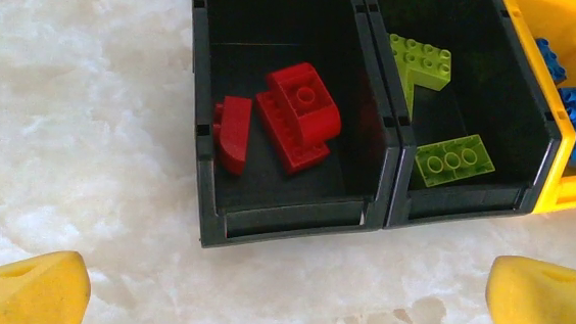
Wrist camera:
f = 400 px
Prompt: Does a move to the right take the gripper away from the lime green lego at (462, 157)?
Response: no

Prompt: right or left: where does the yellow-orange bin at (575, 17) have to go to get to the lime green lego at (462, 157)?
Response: left

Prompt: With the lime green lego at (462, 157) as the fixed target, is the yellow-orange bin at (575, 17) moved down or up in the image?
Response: down

